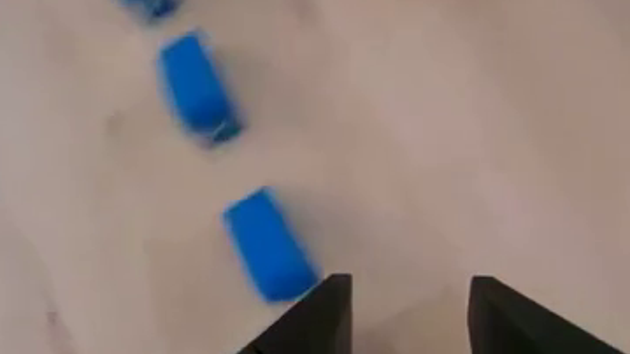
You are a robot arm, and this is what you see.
Operator: what is distance of pixel (423, 349) to the camera
No need to be exact. Reply in plain English.
Robot: I'd say 20 centimetres.
Operator: What depth does the camera see pixel (594, 93) at? No need to be exact. Reply in plain English.
Robot: Somewhere near 21 centimetres.
Operator: how far is it pixel (128, 155) to pixel (594, 93)
No need to be exact. Reply in plain English.
Robot: It comes to 18 centimetres.
Operator: Estimate depth: pixel (467, 9). No need to be exact. Reply in plain English.
Robot: Roughly 22 centimetres.
